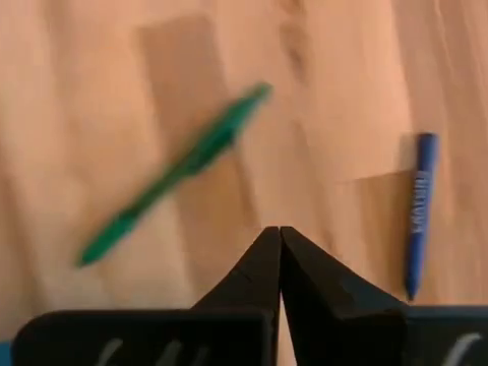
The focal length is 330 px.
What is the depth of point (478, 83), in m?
0.16
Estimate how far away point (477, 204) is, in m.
0.16
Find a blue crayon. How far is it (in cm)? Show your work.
Position in the image: (419, 211)
Endpoints: (411, 299), (428, 132)
Span in the image = √((428 - 411)² + (299 - 132)²) = 168 px
Actual span ≈ 8.5 cm
Distance from the camera = focal length × actual span / span in the image = 330 × 8.5 / 168 = 16.7 cm
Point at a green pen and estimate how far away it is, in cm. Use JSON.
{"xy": [174, 175], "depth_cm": 17.5}
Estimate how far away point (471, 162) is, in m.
0.16
